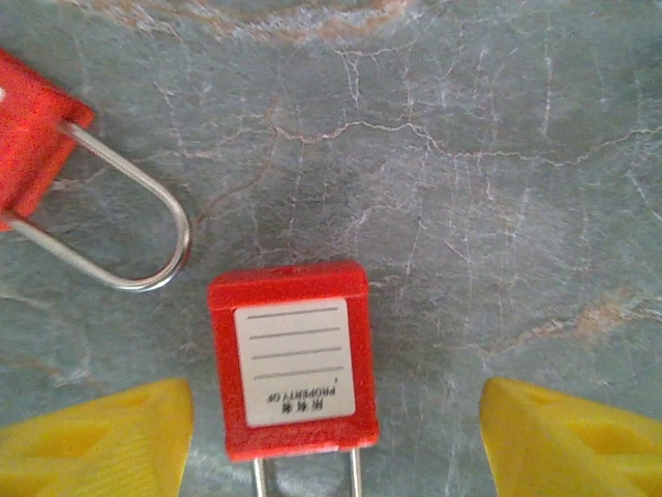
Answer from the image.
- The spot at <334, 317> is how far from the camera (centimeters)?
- 9.9 centimeters.
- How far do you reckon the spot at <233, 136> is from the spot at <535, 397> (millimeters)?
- 96 millimeters.
